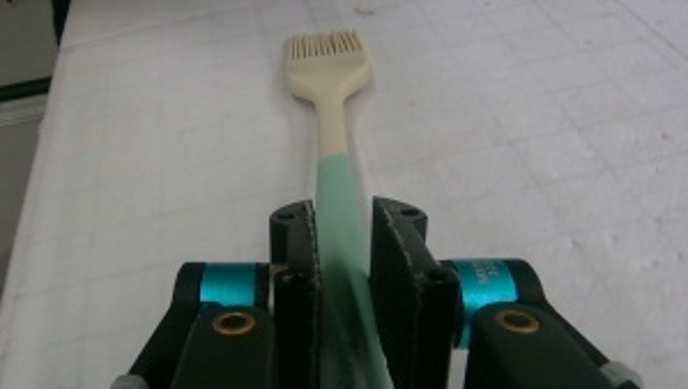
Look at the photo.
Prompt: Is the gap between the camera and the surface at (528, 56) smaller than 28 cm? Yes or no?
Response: yes

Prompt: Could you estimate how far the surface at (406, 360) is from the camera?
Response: Measured from the camera, the surface at (406, 360) is 8.0 cm away.

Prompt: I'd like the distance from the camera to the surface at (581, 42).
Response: The surface at (581, 42) lies at roughly 21.2 cm from the camera.

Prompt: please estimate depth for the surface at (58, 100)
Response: From where the picture was taken, the surface at (58, 100) is about 21.1 cm away.

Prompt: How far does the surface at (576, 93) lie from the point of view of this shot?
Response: The estimated depth of the surface at (576, 93) from the camera is 19.2 cm.

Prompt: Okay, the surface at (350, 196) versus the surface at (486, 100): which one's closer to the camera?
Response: Between the surface at (350, 196) and the surface at (486, 100), the one closer to the camera is the surface at (350, 196).

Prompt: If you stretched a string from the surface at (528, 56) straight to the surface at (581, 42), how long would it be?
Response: The distance separating the surface at (528, 56) and the surface at (581, 42) is roughly 2.2 cm.

